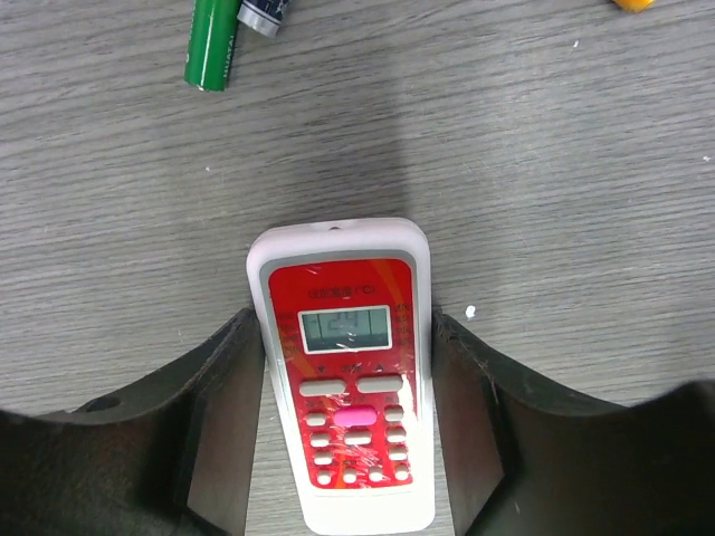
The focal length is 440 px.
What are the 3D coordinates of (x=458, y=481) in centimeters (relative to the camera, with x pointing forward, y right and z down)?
(8.1, 1.9, 3.9)

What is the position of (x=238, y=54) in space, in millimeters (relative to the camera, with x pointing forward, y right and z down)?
(115, -32, -57)

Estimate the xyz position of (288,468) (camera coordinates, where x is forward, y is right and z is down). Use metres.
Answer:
(0.182, -0.029, 0.083)

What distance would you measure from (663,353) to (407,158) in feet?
0.386

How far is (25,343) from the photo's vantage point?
0.156m

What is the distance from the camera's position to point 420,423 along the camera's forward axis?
0.481ft

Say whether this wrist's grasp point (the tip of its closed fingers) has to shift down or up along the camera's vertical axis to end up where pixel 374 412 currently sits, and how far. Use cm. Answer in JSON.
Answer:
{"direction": "down", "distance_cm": 2.9}

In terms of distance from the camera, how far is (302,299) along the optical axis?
12.9 centimetres

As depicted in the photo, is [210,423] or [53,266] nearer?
[210,423]

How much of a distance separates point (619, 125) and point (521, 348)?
0.078 meters

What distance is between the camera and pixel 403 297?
12.8 cm

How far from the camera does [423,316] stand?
0.431 ft

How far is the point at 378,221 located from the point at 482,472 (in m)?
0.076

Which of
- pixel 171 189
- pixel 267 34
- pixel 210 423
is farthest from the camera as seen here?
pixel 171 189

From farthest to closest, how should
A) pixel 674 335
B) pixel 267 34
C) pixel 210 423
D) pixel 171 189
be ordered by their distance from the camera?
pixel 674 335 > pixel 171 189 > pixel 267 34 > pixel 210 423

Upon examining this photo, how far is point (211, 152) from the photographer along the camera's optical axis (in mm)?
126

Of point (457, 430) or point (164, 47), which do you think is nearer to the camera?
point (457, 430)

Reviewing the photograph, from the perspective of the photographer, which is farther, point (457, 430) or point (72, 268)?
point (72, 268)

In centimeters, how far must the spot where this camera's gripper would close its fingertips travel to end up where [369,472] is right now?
5.6

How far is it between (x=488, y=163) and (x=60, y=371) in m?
0.168

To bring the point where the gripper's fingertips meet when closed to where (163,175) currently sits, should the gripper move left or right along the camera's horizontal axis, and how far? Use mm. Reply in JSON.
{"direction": "left", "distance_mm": 54}

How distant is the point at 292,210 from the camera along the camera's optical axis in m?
0.133

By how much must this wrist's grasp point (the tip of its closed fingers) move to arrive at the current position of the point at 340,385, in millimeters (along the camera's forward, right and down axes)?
(-9, -3, 19)

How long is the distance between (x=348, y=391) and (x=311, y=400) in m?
0.013

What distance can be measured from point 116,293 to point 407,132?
108 mm

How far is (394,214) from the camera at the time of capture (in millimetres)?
134

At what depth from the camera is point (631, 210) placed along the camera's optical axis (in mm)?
133
